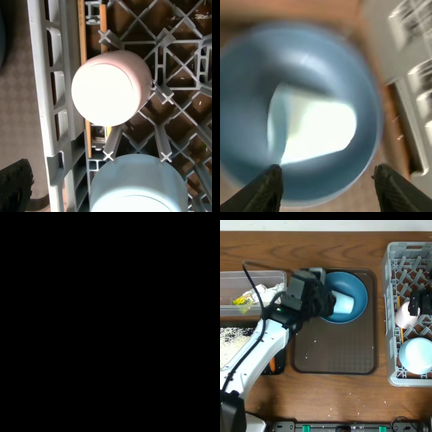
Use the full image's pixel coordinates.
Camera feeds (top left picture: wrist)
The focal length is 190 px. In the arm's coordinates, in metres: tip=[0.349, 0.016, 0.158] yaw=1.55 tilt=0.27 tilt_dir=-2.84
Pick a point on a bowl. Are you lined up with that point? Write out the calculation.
Bowl: at (136, 185)
Spot straight below the gripper: (133, 110)
Error right in the image ~ 0.006 m
Error up in the image ~ -0.058 m
Image right, in the arm's axes = (cos(yaw), sin(yaw)) = (cos(1.55), sin(1.55)) = (0.021, 1.000)
Image up, in the arm's axes = (-sin(yaw), cos(yaw)) = (-1.000, 0.021)
Move = error right * image right + error up * image up = 0.006 * (0.021, 1.000) + (-0.058) * (-1.000, 0.021) = (0.058, 0.005) m
Goal = tip + move = (0.349, 0.016) + (0.058, 0.005) = (0.407, 0.021) m
Distance to move = sqrt(0.058**2 + 0.005**2) = 0.058 m
Lined up (within 0.02 m)? 0.058 >= 0.02, so no
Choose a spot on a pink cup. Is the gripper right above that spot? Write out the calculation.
Pink cup: at (109, 88)
Spot straight below the gripper: (133, 110)
Error right in the image ~ -0.015 m
Error up in the image ~ 0.038 m
Image right, in the arm's axes = (cos(yaw), sin(yaw)) = (cos(1.55), sin(1.55)) = (0.021, 1.000)
Image up, in the arm's axes = (-sin(yaw), cos(yaw)) = (-1.000, 0.021)
Move = error right * image right + error up * image up = -0.015 * (0.021, 1.000) + 0.038 * (-1.000, 0.021) = (-0.038, -0.014) m
Goal = tip + move = (0.349, 0.016) + (-0.038, -0.014) = (0.311, 0.002) m
Distance to move = sqrt((-0.038)**2 + (-0.014)**2) = 0.040 m
Lined up (within 0.02 m)? 0.040 >= 0.02, so no
